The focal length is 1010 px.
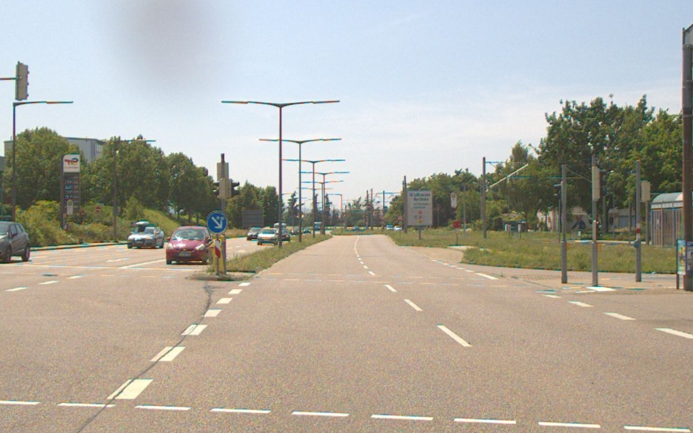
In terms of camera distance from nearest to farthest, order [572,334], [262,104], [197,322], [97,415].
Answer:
[97,415] < [572,334] < [197,322] < [262,104]

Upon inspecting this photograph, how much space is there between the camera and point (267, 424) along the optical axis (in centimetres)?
800

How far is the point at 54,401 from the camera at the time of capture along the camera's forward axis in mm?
8953

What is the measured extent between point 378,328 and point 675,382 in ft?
20.4

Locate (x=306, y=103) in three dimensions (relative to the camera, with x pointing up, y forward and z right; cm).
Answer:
(674, 6344, -254)

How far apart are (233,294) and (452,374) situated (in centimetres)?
1325

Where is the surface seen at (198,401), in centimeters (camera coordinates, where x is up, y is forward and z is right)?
(-157, 903, -132)

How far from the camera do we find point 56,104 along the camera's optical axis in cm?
6340

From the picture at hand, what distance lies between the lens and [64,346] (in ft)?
43.2

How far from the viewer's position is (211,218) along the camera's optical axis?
30.3 metres

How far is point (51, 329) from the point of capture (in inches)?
599

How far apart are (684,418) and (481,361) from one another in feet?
12.2

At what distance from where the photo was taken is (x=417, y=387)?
9.84 meters

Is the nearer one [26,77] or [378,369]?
[378,369]

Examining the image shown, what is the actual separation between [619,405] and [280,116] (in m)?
55.4

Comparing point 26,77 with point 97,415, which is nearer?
point 97,415

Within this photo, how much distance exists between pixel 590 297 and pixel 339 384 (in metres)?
15.3

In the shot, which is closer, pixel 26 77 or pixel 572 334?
pixel 572 334

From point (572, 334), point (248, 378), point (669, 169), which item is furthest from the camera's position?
point (669, 169)

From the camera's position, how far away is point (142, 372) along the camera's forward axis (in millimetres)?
10902

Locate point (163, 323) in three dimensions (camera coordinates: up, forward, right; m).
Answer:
(-1.64, 16.38, -2.96)

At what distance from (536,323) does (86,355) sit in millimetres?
7925

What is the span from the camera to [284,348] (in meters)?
12.9
